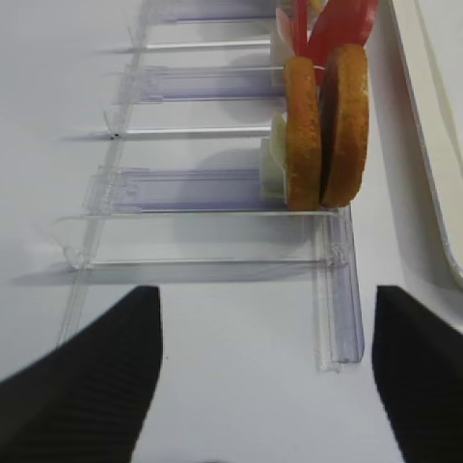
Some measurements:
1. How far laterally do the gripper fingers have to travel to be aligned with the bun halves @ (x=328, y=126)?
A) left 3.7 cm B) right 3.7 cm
B)
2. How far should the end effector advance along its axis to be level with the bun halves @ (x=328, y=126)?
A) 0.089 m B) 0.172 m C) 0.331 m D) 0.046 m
B)
